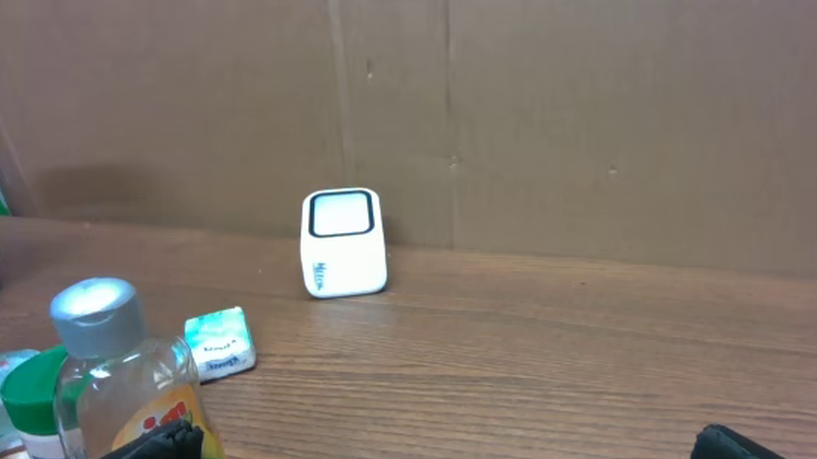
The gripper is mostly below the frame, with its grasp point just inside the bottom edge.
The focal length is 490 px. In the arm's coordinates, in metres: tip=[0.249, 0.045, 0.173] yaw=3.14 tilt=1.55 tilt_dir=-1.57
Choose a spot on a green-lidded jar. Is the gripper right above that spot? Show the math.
Green-lidded jar: pixel (27, 392)
Where the gripper would land: below the picture
Offset right in the picture ≈ -0.242 m
Offset up in the picture ≈ 0.141 m
Picture right, in the arm's axes = (cos(yaw), sin(yaw)) = (cos(3.14), sin(3.14)) = (-1.000, 0.002)
Picture up, in the arm's axes = (-sin(yaw), cos(yaw)) = (-0.002, -1.000)
Move = offset right × picture right + offset up × picture up = -0.242 × (-1.000, 0.002) + 0.141 × (-0.002, -1.000) = (0.242, -0.141) m
New position = tip + move = (0.249, 0.045) + (0.242, -0.141) = (0.491, -0.096) m
Length of the move = √(0.242² + (-0.141)²) = 0.280 m
Lined up (within 0.02 m)? 0.280 ≥ 0.02, so no
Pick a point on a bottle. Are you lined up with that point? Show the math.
Bottle: pixel (127, 384)
Where the gripper would land: below the picture
Offset right in the picture ≈ -0.149 m
Offset up in the picture ≈ 0.100 m
Picture right, in the arm's axes = (cos(yaw), sin(yaw)) = (cos(3.14), sin(3.14)) = (-1.000, 0.002)
Picture up, in the arm's axes = (-sin(yaw), cos(yaw)) = (-0.002, -1.000)
Move = offset right × picture right + offset up × picture up = -0.149 × (-1.000, 0.002) + 0.100 × (-0.002, -1.000) = (0.149, -0.100) m
New position = tip + move = (0.249, 0.045) + (0.149, -0.100) = (0.398, -0.055) m
Length of the move = √(0.149² + (-0.100)²) = 0.179 m
Lined up (within 0.02 m)? 0.179 ≥ 0.02, so no
